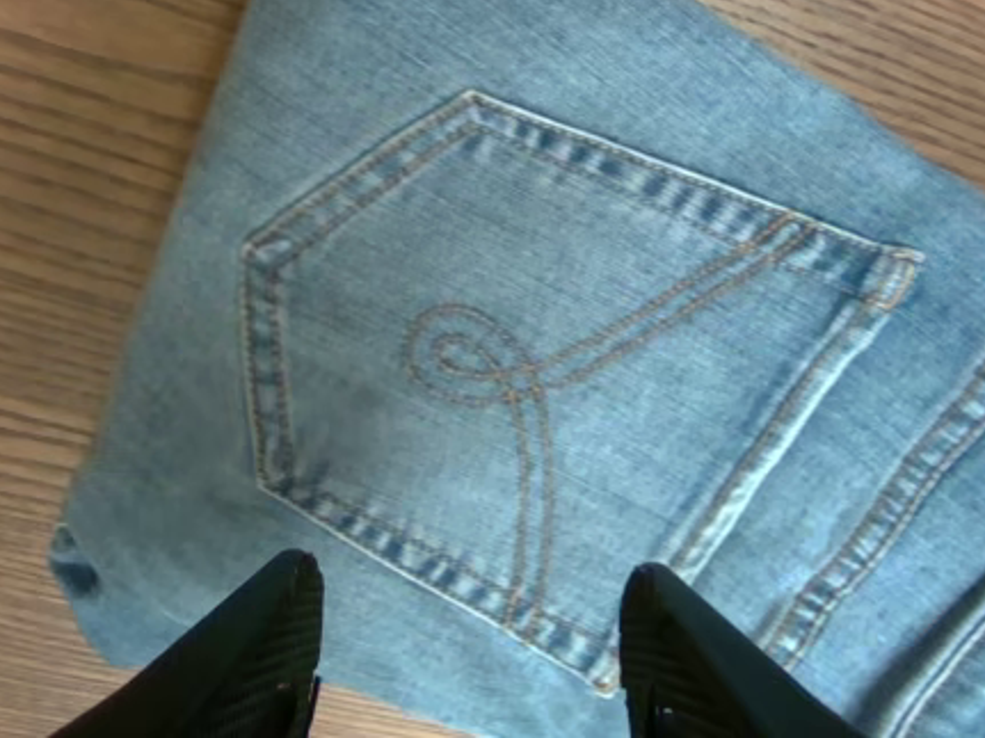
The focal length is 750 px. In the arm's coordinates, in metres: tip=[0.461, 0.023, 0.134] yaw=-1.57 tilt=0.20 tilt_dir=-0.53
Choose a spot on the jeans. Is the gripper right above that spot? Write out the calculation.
Jeans: at (583, 323)
Going straight down, the gripper lands at: (431, 329)
Gap right in the picture ≈ 0.043 m
Gap up in the picture ≈ 0.001 m
Picture right, in the arm's axes = (cos(yaw), sin(yaw)) = (cos(-1.57), sin(-1.57)) = (0.001, -1.000)
Picture up, in the arm's axes = (-sin(yaw), cos(yaw)) = (1.000, 0.001)
Move = gap right × picture right + gap up × picture up = 0.043 × (0.001, -1.000) + 0.001 × (1.000, 0.001) = (0.001, -0.043) m
Goal = tip + move = (0.461, 0.023) + (0.001, -0.043) = (0.462, -0.020) m
Length of the move = √(0.001² + (-0.043)²) = 0.043 m
Lined up (within 0.02 m)? 0.043 ≥ 0.02, so no
